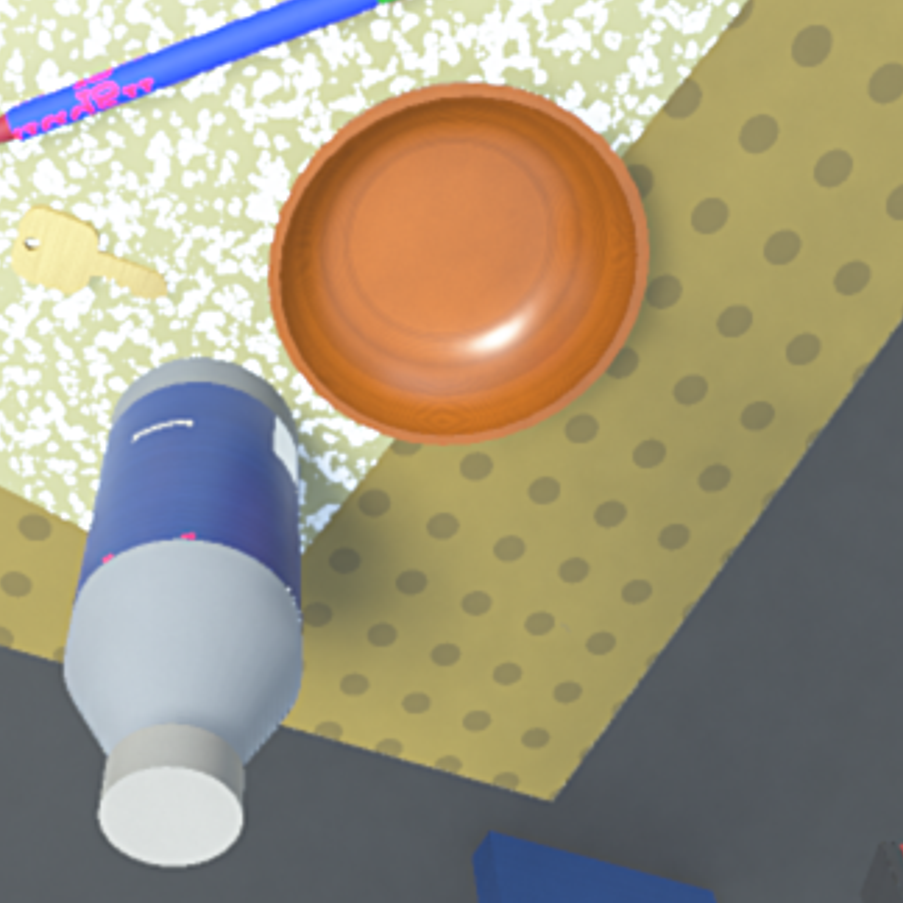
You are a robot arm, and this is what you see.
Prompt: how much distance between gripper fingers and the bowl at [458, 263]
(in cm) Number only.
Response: 30

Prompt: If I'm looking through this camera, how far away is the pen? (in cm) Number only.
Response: 33

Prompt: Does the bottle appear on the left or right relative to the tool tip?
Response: left

